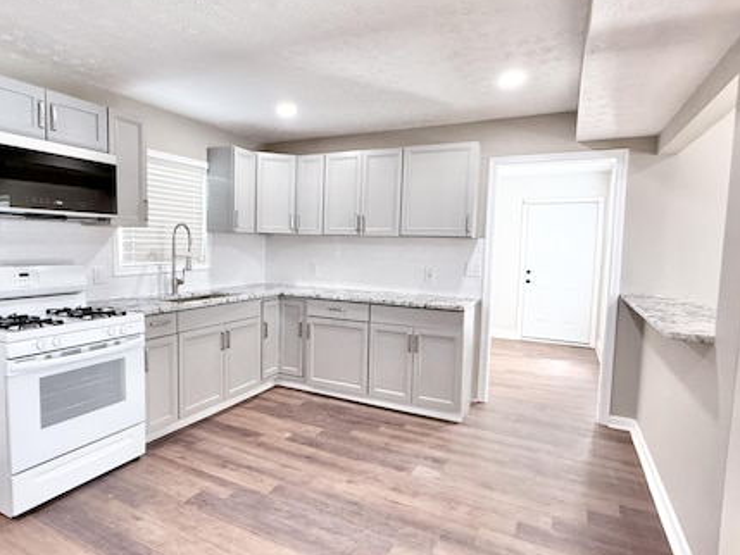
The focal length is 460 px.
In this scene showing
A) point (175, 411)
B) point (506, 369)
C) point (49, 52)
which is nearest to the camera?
point (49, 52)

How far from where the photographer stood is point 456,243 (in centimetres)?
413

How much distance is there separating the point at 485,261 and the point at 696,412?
6.74 ft

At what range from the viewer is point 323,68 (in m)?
2.75

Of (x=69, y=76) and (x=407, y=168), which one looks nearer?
(x=69, y=76)

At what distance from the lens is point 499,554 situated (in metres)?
2.13

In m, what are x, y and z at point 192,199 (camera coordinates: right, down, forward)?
(-1.58, -0.69, 3.95)

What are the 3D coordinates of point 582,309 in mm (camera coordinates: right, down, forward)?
(2856, 438, 6619)

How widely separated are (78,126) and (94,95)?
0.59 m

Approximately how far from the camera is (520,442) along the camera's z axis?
11.0ft

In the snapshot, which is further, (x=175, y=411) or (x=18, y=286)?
(x=175, y=411)

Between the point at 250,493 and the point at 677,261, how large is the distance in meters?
3.29

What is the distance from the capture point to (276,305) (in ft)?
13.6

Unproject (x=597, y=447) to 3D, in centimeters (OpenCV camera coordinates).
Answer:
(155, 118, 336)

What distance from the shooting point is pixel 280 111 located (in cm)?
362

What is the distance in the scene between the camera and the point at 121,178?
292cm

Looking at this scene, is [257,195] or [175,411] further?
[257,195]

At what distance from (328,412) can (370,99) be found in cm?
242

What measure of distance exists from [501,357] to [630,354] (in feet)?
7.31

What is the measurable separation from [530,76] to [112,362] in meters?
3.01

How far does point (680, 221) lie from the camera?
351 cm

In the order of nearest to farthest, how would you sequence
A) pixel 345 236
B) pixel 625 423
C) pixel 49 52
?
pixel 49 52 → pixel 625 423 → pixel 345 236

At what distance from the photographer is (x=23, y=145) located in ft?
7.60
